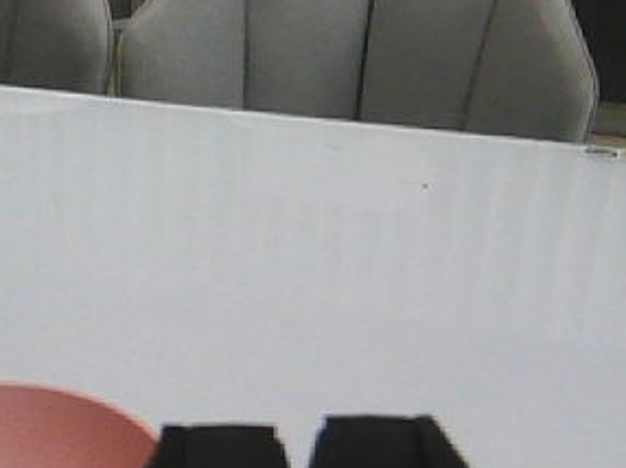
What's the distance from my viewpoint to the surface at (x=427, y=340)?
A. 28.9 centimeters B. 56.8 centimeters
B. 56.8 centimeters
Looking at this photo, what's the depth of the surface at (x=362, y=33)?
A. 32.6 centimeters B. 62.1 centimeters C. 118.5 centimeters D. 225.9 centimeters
C. 118.5 centimeters
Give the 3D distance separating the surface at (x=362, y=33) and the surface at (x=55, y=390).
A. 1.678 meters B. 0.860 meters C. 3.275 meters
B. 0.860 meters
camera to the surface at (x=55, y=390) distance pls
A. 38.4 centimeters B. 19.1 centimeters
A. 38.4 centimeters
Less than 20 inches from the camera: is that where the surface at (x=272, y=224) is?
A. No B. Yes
A. No
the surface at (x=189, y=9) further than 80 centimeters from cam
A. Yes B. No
A. Yes
